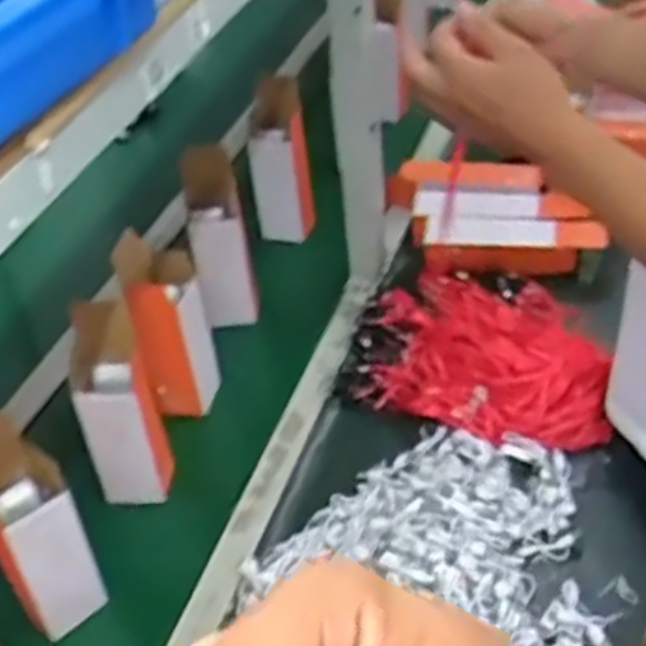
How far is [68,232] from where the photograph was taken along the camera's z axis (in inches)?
70.41

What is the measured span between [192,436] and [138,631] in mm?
236

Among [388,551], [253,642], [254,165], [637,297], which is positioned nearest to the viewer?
[253,642]

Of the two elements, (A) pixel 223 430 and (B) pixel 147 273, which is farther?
(A) pixel 223 430

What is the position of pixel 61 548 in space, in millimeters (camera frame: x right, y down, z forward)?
(-244, 210, 880)

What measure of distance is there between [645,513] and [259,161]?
732 mm

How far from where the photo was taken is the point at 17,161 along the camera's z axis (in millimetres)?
589

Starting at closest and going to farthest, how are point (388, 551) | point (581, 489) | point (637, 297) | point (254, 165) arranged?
point (637, 297) → point (388, 551) → point (581, 489) → point (254, 165)

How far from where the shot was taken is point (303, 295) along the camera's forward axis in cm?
142.1

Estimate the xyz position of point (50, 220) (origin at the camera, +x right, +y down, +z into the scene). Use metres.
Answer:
(-0.514, -0.195, 1.762)

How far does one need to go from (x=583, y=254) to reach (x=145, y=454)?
669mm

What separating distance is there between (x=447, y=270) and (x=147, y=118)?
730 millimetres

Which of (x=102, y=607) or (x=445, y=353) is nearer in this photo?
(x=102, y=607)

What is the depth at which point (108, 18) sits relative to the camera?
61.3 centimetres

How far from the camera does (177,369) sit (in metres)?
1.126

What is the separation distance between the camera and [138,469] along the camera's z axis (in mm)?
1026

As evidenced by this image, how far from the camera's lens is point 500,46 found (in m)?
0.735

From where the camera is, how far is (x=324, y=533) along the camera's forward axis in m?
0.958

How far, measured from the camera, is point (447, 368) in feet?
3.855

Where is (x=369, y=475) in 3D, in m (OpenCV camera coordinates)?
(0.053, 0.172, 1.044)

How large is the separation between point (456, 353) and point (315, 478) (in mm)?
257

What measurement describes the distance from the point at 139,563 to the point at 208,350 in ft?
0.879

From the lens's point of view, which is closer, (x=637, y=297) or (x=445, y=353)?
(x=637, y=297)
